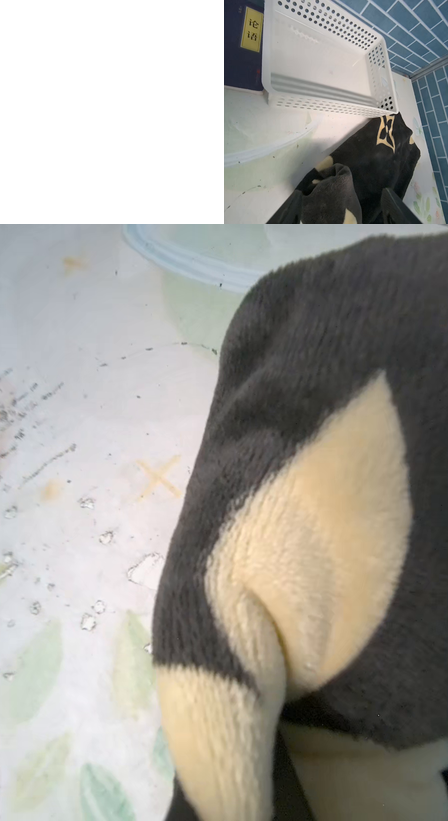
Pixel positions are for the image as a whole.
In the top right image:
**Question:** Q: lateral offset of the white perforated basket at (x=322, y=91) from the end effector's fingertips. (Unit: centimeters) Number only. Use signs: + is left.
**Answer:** +5.6

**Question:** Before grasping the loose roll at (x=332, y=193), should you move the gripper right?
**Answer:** No

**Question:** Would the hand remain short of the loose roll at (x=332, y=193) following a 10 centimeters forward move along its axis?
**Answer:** No

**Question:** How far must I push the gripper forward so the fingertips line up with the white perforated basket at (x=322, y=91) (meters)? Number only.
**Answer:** 0.250

